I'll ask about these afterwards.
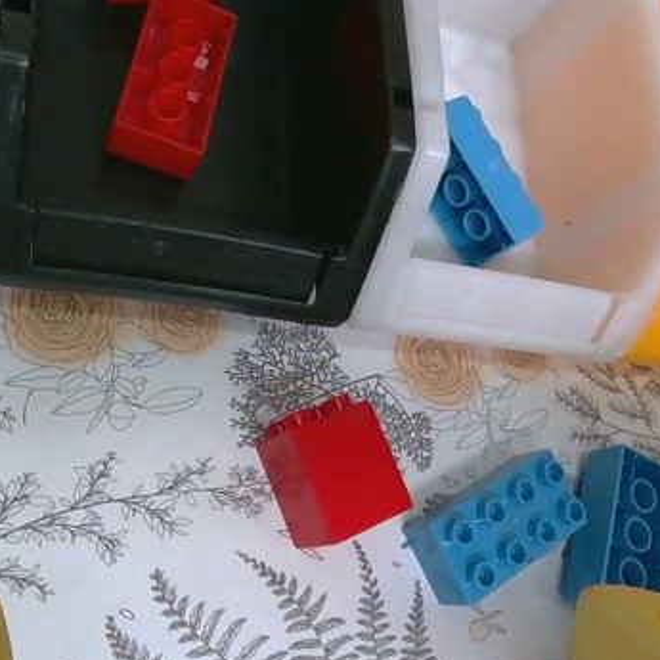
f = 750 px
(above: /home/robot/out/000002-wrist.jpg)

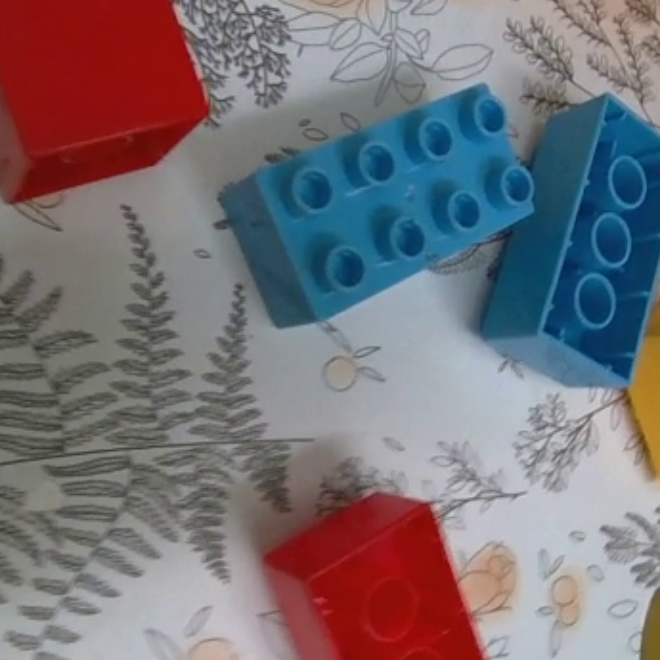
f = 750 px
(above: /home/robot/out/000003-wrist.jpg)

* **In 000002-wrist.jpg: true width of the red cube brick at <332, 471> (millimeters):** 43
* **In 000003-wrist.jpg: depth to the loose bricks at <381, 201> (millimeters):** 152
